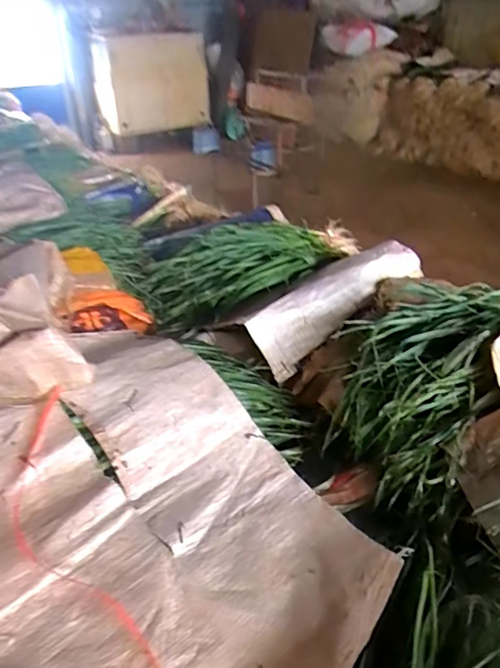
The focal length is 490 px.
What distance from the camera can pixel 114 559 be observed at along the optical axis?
0.701m

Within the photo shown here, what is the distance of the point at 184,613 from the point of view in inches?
25.36

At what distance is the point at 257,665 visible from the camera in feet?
1.999

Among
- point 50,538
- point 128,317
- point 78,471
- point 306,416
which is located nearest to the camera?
point 50,538

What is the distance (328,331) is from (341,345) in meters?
0.062

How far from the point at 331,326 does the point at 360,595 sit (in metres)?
0.535

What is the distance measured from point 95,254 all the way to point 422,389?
0.834 metres

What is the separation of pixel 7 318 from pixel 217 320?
1.417 ft

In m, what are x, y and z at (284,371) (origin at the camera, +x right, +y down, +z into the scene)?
(0.077, 0.082, 1.086)

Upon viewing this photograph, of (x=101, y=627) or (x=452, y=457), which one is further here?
(x=452, y=457)

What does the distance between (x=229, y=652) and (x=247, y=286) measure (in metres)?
0.752

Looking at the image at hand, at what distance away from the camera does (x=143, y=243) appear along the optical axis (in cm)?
133.3

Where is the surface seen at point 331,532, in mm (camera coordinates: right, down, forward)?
(126, 306, 761)

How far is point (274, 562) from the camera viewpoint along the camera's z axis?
711 millimetres

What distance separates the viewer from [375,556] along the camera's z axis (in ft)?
2.353

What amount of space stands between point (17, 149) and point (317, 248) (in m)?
1.807

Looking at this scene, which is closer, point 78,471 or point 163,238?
point 78,471

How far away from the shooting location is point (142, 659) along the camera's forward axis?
60.2cm

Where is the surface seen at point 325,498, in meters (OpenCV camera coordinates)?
(0.127, 0.275, 0.824)

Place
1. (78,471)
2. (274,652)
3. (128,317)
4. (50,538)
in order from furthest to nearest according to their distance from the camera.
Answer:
(128,317) → (78,471) → (50,538) → (274,652)

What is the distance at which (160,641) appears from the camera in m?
0.617

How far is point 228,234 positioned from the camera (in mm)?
1263

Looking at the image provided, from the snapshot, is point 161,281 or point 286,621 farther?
point 161,281
